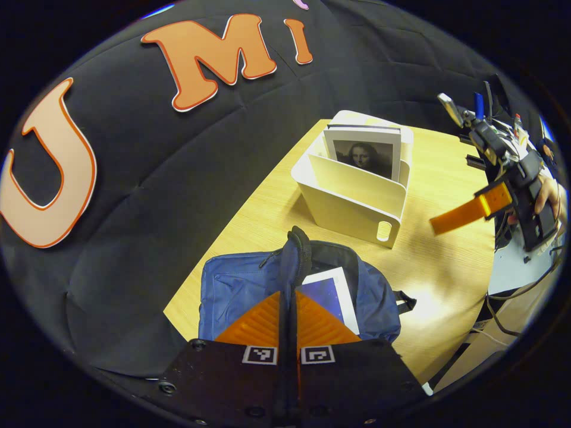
The surface at (231,290) has a depth from the camera of 0.345 meters.
Looking at the surface at (253,224) and the surface at (219,352), what sits nearer the lens is the surface at (219,352).
Of the surface at (434,147) and the surface at (212,282), the one sitting further away is the surface at (434,147).
Looking through the camera, the surface at (126,205) is about 0.280 meters away.
The surface at (218,318) appears at a camera distance of 0.309 meters.
A straight line from the surface at (212,282) to the surface at (219,352) would be 0.335 meters long.
